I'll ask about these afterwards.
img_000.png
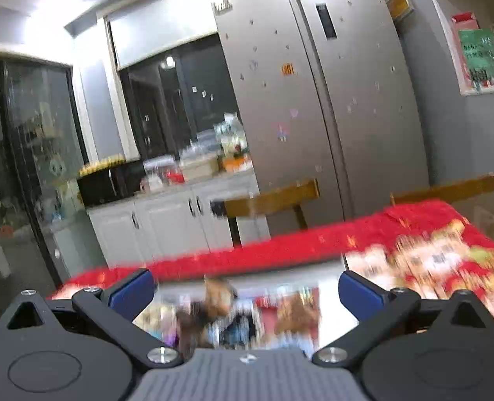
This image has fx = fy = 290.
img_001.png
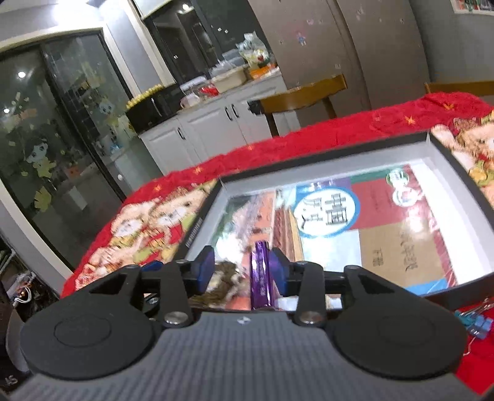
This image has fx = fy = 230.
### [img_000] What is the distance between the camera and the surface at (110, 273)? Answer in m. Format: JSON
{"value_m": 0.66}

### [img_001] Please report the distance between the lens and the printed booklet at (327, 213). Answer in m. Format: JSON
{"value_m": 0.25}

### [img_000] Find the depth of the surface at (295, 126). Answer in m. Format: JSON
{"value_m": 1.37}

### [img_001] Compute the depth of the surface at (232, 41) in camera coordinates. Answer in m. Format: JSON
{"value_m": 1.71}

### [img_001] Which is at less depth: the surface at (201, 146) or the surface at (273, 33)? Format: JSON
{"value": "surface at (273, 33)"}

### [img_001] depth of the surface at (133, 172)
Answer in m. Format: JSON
{"value_m": 2.04}

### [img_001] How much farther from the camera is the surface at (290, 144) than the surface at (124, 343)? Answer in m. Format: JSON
{"value_m": 0.40}

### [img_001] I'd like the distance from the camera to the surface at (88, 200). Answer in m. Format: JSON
{"value_m": 1.47}

